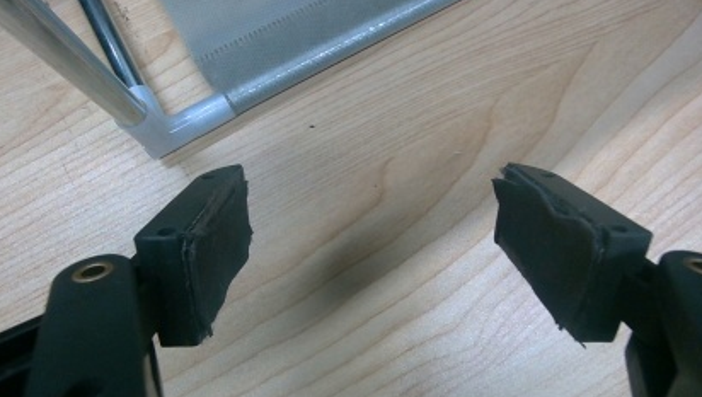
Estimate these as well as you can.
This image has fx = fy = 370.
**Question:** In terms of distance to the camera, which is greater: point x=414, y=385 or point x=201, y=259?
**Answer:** Point x=414, y=385 is further away.

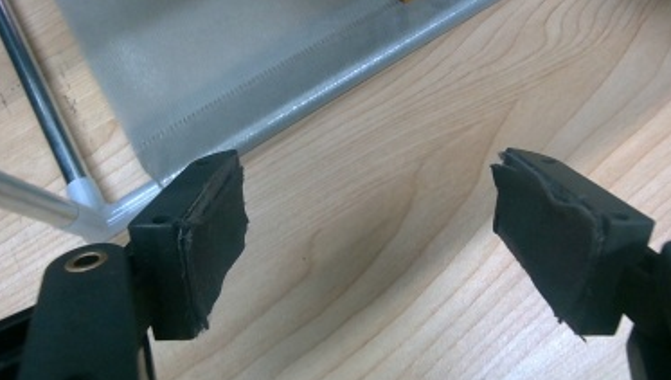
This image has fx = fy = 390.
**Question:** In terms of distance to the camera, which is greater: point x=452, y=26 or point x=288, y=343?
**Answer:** Point x=452, y=26 is further away.

